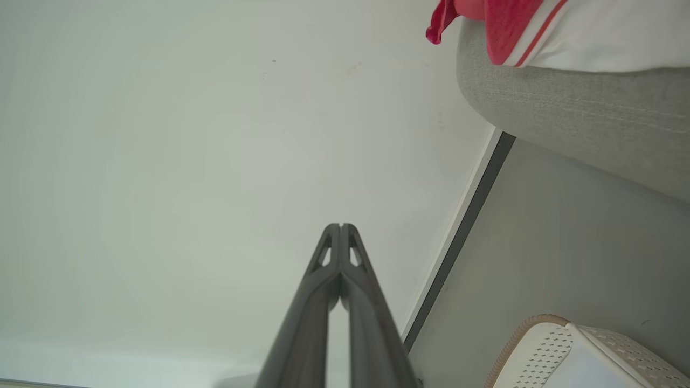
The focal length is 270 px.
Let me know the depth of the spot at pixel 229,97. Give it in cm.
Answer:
55.7 cm
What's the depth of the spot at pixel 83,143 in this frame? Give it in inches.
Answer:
22.6 in
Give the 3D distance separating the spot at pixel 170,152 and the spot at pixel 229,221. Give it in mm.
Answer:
212 mm
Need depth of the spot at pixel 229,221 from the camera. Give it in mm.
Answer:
693 mm
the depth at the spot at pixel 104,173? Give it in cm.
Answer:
61.1 cm
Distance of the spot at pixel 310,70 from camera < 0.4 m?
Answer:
nope
